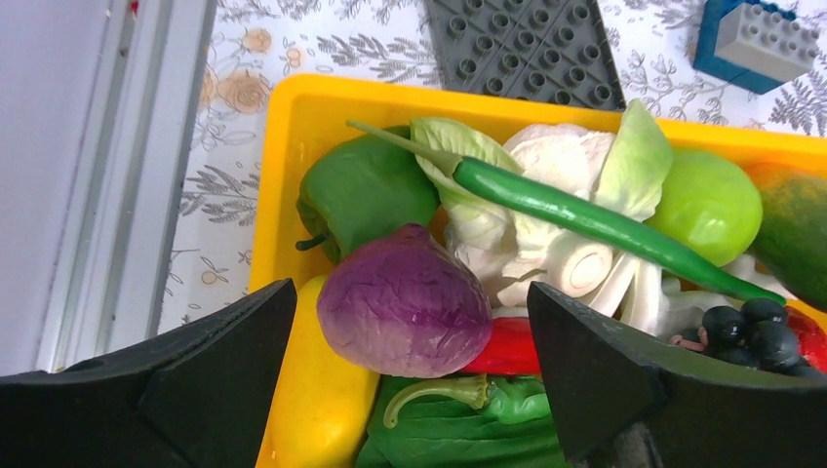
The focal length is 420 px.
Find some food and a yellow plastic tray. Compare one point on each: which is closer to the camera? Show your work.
Food: pixel (403, 302), depth ≈ 15.2 cm
Yellow plastic tray: pixel (314, 99), depth ≈ 22.2 cm
Depths: 15.2 < 22.2
Closer to the camera: food
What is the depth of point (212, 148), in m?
0.270
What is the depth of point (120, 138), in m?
0.278
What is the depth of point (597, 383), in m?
0.093
